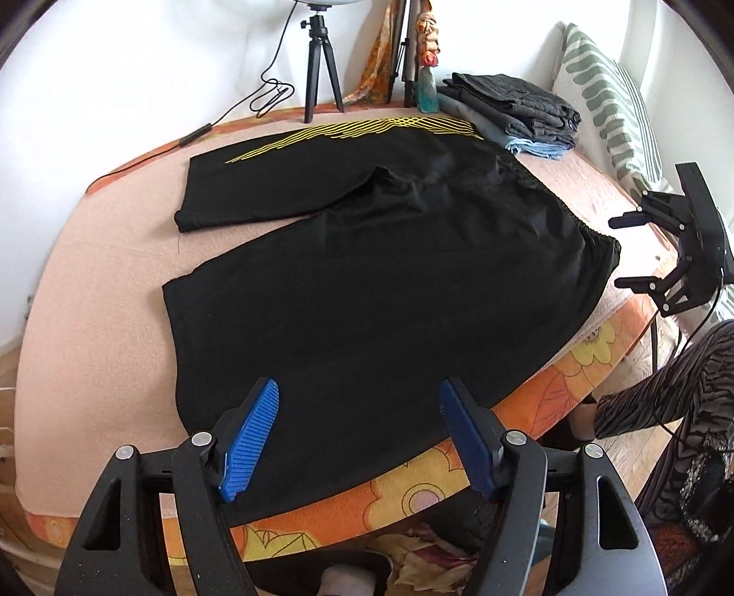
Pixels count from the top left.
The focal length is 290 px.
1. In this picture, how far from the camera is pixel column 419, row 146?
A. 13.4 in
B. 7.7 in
A
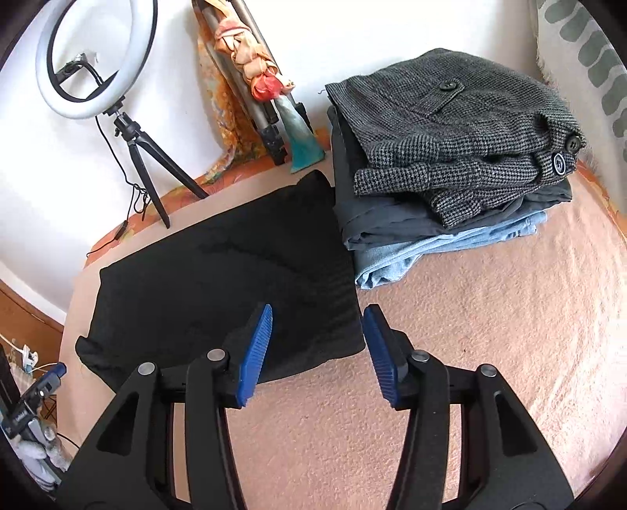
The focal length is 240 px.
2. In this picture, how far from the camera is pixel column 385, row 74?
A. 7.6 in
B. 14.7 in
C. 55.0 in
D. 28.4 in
A
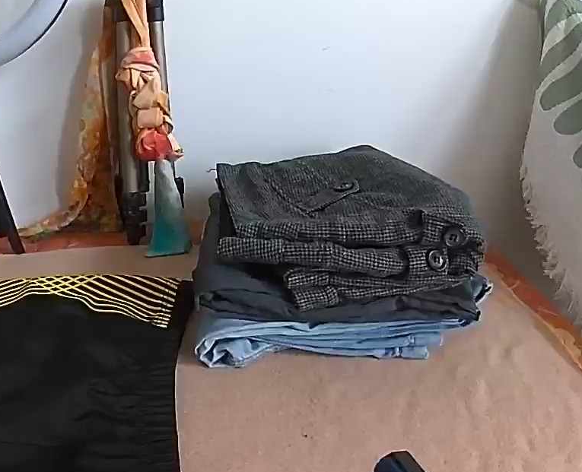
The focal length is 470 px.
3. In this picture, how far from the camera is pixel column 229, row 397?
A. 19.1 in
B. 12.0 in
B
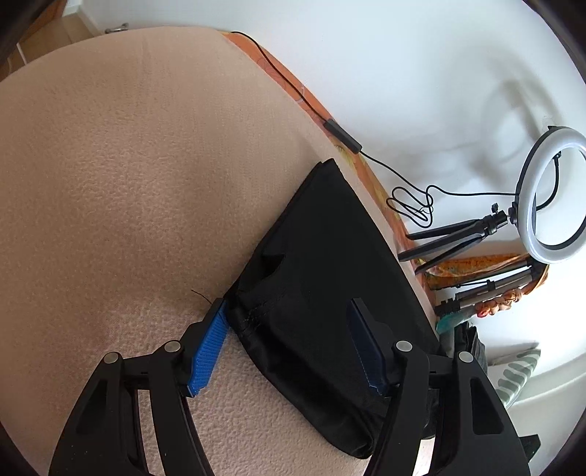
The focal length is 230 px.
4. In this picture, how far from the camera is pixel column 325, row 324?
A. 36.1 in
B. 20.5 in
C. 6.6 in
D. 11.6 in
C
